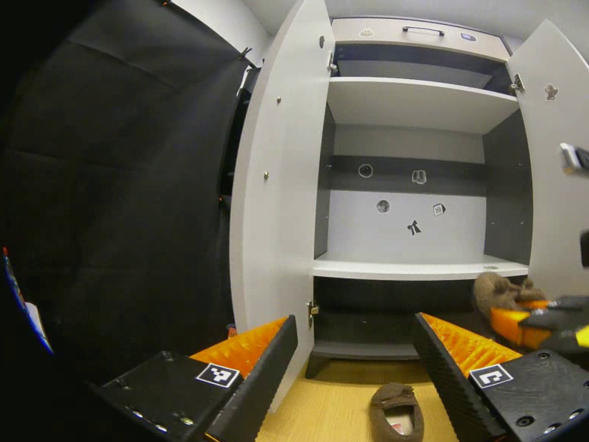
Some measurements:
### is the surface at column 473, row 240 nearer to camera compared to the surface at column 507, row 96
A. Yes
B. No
B

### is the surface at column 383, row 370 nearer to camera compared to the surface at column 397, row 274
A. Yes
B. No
B

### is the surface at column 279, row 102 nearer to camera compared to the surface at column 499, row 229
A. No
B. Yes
B

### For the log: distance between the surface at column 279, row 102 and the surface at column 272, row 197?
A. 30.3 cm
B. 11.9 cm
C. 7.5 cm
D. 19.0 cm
B

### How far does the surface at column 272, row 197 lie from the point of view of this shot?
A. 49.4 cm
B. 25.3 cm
B

